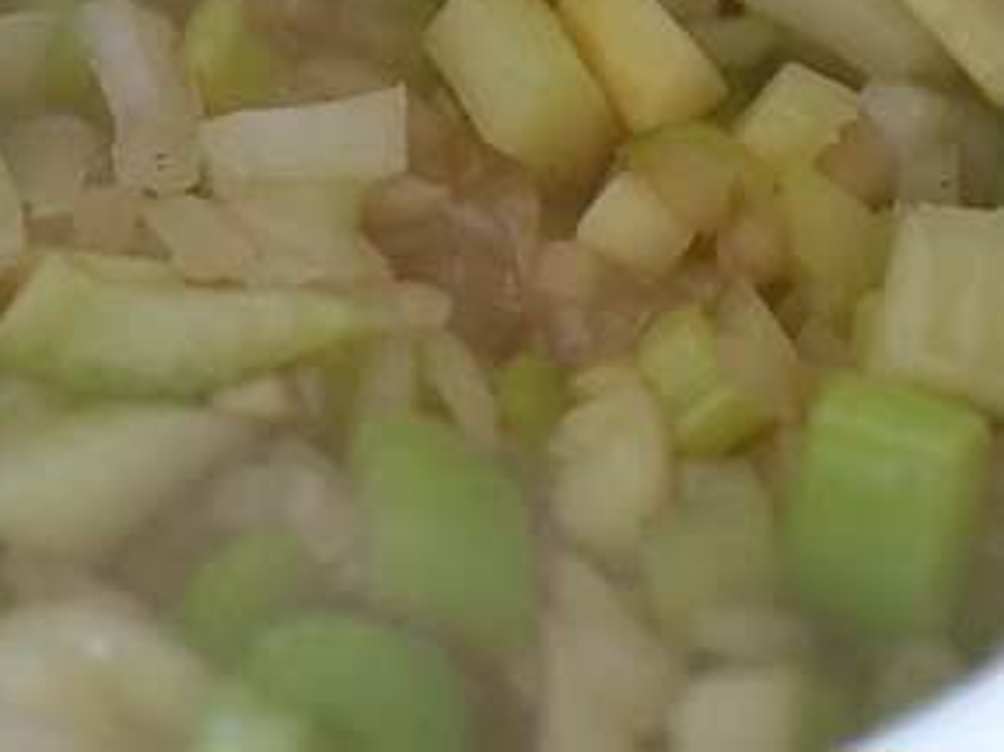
**What's the camera's distance to the spot at pixel (x=834, y=512)? Answer in a sentence.**
The camera sees the spot at pixel (x=834, y=512) at a depth of 0.265 metres.

**What's the camera's distance to the diced onion at (x=309, y=141)? Answer in a sentence.**
The camera sees the diced onion at (x=309, y=141) at a depth of 0.286 metres.

**What's the camera's distance to the chopped vegetable at (x=166, y=330)? Answer in a sentence.**
The camera sees the chopped vegetable at (x=166, y=330) at a depth of 0.279 metres.

**What's the camera's distance to the spot at pixel (x=428, y=480)? Answer in a sentence.**
The camera sees the spot at pixel (x=428, y=480) at a depth of 0.273 metres.

